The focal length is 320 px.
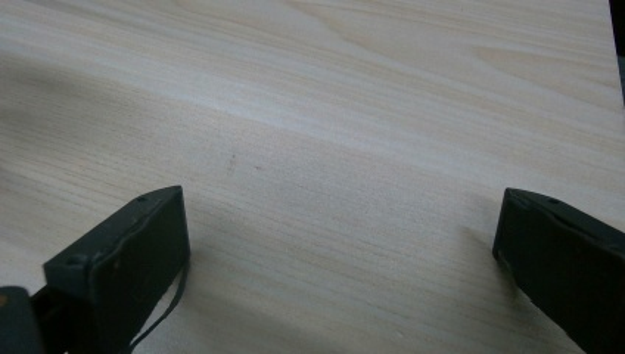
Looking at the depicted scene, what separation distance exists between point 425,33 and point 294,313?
5.07 inches

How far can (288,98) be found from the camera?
0.414 feet

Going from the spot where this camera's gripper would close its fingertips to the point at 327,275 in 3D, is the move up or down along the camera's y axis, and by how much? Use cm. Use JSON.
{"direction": "down", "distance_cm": 2.3}

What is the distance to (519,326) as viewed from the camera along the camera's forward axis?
0.09 meters

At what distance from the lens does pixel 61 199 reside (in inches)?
4.19

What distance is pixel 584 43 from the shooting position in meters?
0.14

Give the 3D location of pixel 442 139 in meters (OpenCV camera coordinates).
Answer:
(0.048, -0.014, 0.118)

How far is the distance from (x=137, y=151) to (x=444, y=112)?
0.12 meters

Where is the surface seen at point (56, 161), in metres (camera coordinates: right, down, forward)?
(-0.091, -0.005, 0.113)

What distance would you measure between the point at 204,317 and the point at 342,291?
40 millimetres

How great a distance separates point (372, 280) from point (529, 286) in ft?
0.13

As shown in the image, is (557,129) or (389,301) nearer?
(389,301)

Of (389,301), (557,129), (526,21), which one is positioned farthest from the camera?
(526,21)

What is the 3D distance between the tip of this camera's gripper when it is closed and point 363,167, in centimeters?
1.3

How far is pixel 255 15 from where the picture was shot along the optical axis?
149 millimetres

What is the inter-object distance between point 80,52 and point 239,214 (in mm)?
106

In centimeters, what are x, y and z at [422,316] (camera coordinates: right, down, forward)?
(3.1, 4.0, 9.1)

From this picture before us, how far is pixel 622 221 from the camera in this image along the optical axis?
0.10 metres

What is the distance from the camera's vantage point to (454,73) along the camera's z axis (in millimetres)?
133

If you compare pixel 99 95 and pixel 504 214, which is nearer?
pixel 504 214

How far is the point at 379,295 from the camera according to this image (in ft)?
0.30

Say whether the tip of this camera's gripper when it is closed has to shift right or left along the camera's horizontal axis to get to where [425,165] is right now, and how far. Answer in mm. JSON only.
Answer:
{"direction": "right", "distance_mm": 31}

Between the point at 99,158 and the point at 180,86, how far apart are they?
0.133 ft

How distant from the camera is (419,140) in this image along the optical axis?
0.385ft

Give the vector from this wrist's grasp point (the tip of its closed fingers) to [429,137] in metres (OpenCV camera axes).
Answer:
(0.035, -0.021, 0.006)

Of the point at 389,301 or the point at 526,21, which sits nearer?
the point at 389,301

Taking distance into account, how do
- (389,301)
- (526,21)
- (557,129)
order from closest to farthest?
(389,301), (557,129), (526,21)
